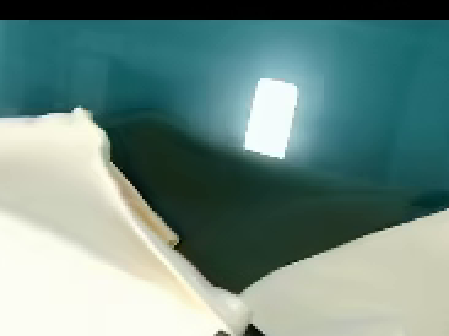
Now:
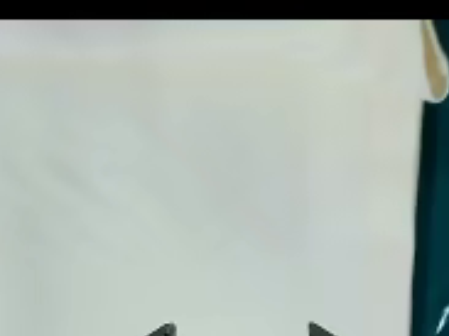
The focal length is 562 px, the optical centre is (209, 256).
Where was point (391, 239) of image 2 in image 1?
out of view
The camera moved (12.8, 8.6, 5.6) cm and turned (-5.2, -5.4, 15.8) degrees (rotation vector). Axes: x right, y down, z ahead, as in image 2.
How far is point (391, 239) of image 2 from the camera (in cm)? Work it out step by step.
Match in image 1: out of view, so can't triangulate
Estimated depth ≈ 27.2 cm
